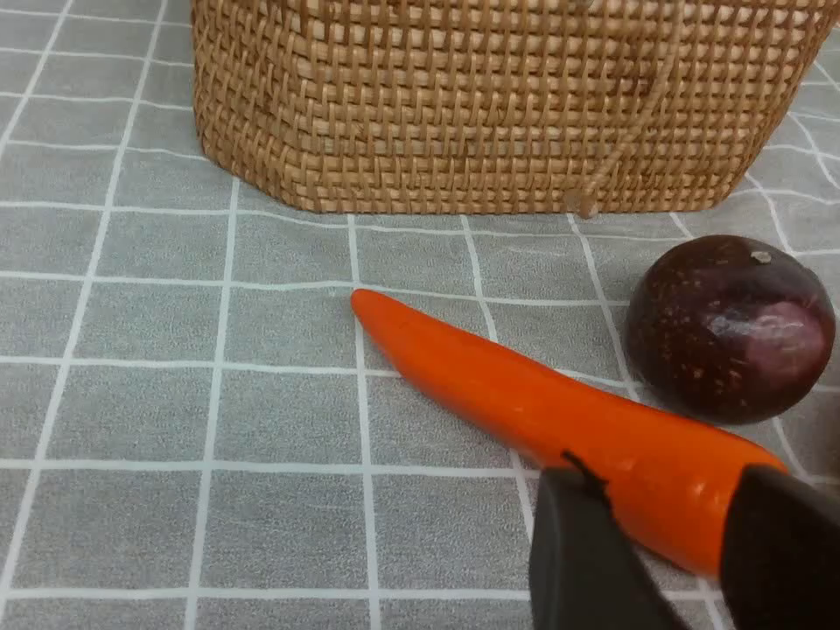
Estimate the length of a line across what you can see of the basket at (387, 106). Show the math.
True size ≈ 24.5 cm
Edge pixels: (193, 108), (787, 108)
Size in pixels = 787 - 193 = 594 px
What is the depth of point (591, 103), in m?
0.31
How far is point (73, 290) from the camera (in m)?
0.28
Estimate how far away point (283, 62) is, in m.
0.28
